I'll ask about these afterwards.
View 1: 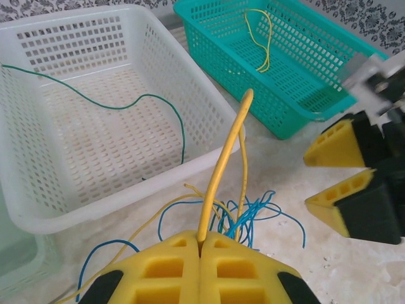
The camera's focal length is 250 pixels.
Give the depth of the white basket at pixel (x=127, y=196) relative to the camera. approximately 24.3 centimeters
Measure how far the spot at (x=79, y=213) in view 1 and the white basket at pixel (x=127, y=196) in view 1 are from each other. approximately 4.5 centimeters
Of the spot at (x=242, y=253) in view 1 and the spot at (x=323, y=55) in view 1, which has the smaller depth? the spot at (x=242, y=253) in view 1
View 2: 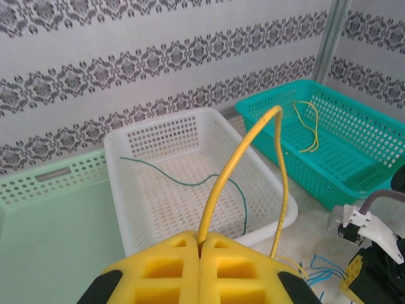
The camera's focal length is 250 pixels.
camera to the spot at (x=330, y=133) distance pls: approximately 65.7 centimeters
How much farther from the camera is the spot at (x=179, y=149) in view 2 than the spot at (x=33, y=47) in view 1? 22.0 centimeters
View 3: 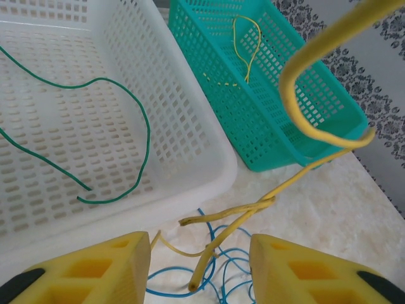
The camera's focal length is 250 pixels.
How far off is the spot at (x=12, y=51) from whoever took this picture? approximately 29.5 centimeters
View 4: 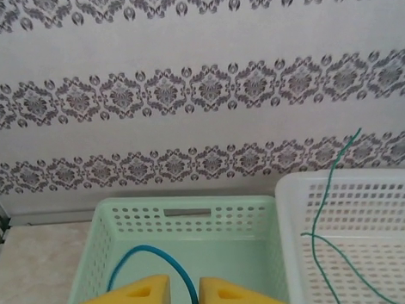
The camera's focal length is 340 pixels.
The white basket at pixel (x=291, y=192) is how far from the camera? approximately 46.1 centimeters
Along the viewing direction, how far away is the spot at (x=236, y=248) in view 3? approximately 31.3 centimeters
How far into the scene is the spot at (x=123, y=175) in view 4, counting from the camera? approximately 54.7 centimeters
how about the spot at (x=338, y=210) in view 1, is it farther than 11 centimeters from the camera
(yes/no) yes
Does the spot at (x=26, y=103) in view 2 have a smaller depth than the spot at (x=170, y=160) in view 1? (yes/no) no
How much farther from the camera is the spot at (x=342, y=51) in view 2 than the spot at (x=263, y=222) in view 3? 42.0 centimeters
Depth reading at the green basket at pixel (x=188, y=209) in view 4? approximately 48.0 centimeters
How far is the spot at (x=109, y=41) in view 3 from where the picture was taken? approximately 35.2 centimeters
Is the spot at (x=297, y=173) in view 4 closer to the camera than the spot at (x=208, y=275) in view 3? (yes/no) no
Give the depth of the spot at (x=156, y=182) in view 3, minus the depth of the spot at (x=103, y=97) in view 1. -13.8 centimeters
